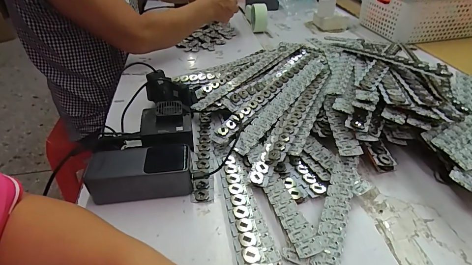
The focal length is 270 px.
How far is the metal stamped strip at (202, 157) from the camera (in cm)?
42.3
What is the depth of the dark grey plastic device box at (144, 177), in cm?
36.7
